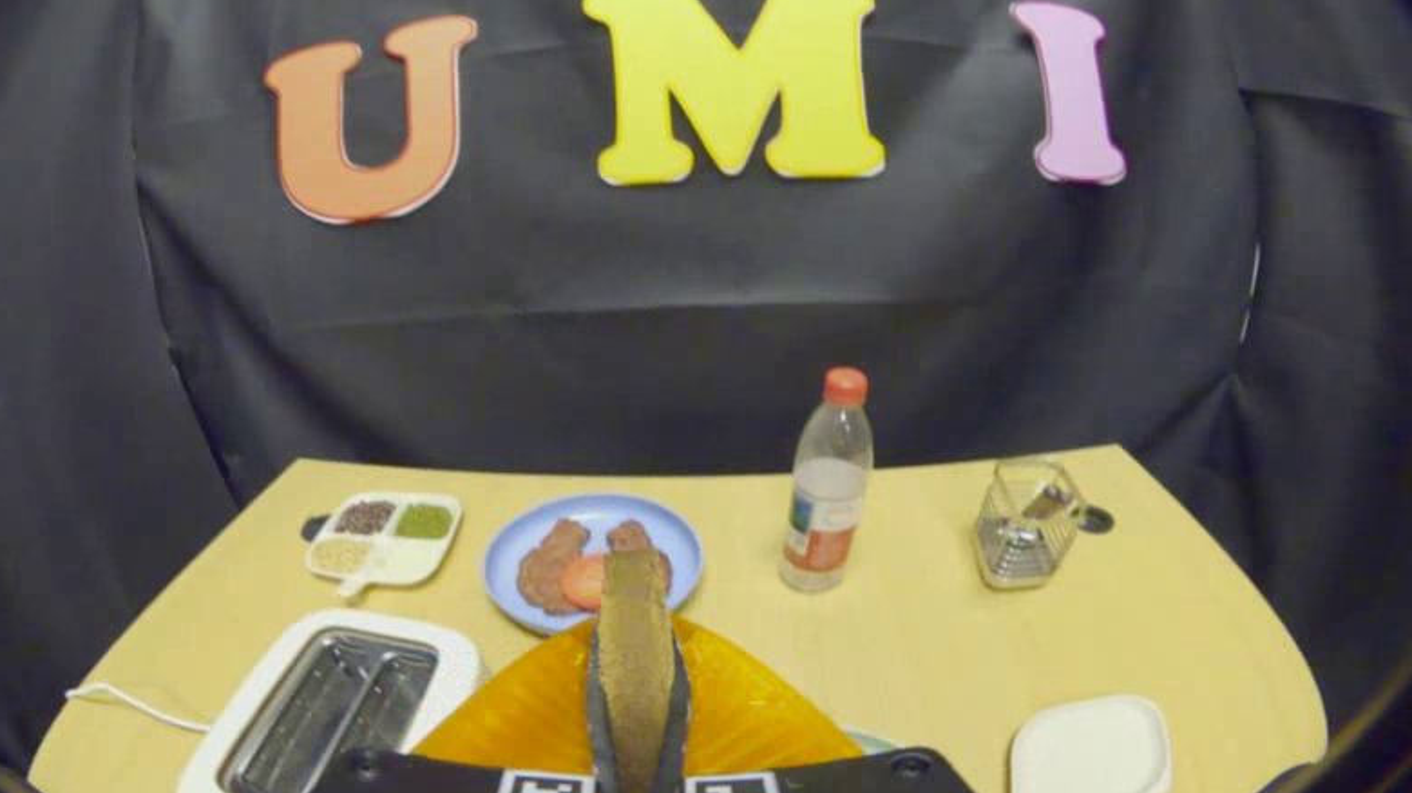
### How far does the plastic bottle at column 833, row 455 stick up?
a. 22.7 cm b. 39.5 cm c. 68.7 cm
a

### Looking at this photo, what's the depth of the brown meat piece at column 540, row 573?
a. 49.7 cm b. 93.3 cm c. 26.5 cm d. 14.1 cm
a

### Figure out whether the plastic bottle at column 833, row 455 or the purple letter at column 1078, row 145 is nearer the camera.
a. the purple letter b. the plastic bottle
b

